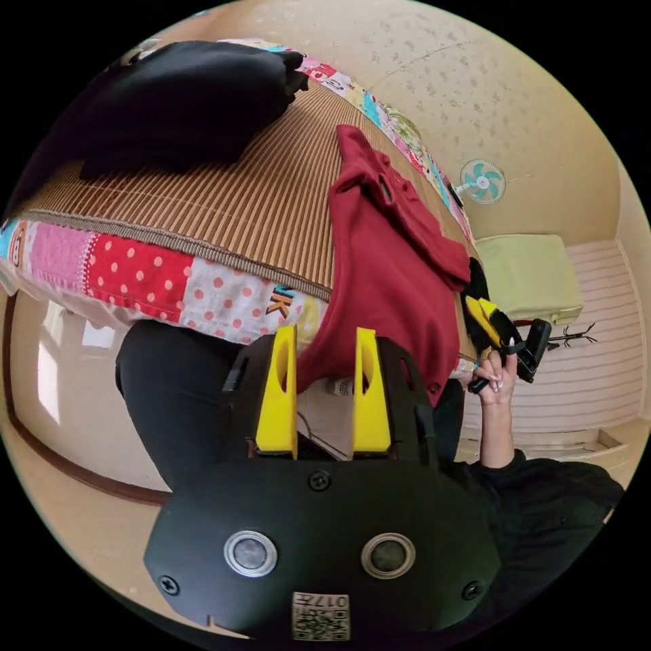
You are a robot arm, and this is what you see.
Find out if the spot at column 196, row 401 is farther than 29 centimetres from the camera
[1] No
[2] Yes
1
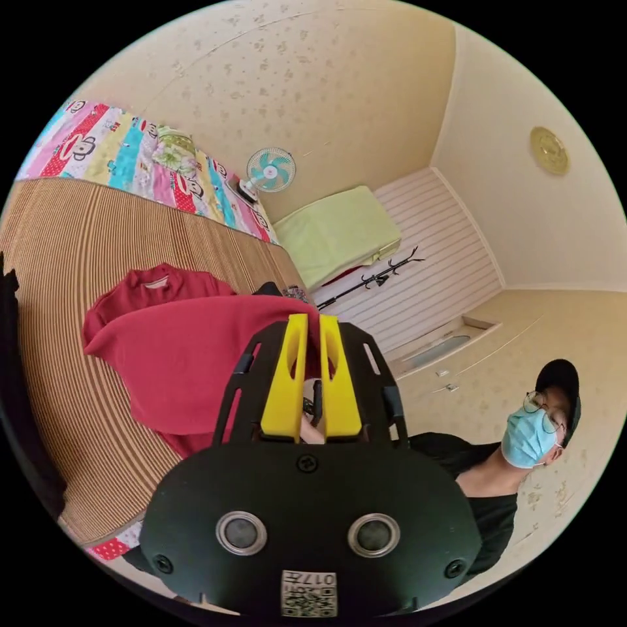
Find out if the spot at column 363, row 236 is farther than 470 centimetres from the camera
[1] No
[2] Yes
1
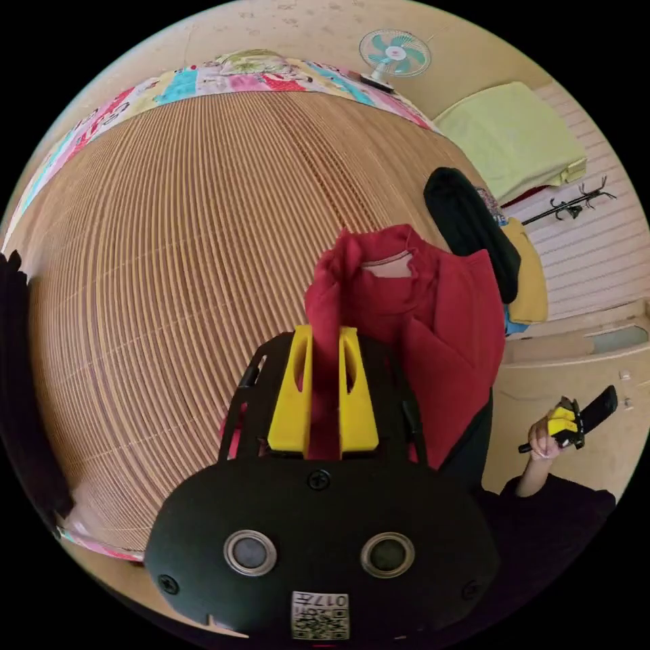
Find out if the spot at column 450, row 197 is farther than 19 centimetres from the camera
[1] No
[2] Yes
2
